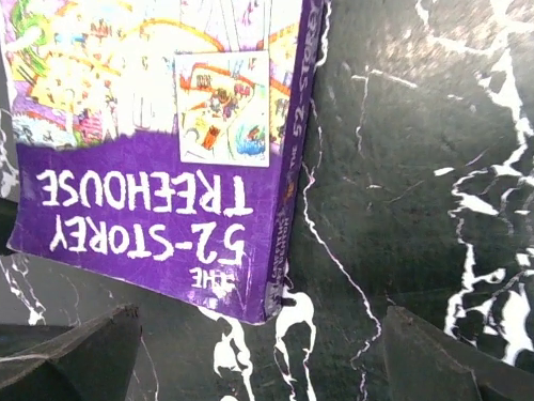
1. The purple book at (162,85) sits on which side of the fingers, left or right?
left
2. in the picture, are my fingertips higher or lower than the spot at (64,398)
higher
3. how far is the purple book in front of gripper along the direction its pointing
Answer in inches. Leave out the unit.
3.3
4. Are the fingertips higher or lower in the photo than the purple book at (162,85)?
lower
